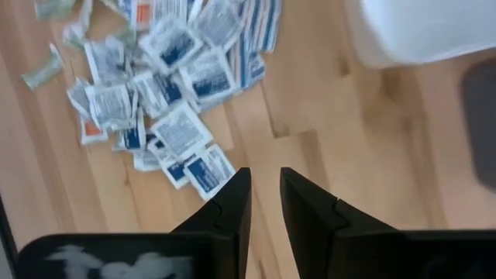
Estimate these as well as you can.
### With image rows numbered from the top starting at zero, is the row number of the blue-printed packet at pixel (173,43) smaller than that of the small white packet at pixel (209,170)?
yes

### Cropping slivers off the image's upper edge, which object is lost sooner, the small white packet at pixel (209,170) or the blue-printed packet at pixel (173,43)?
the blue-printed packet

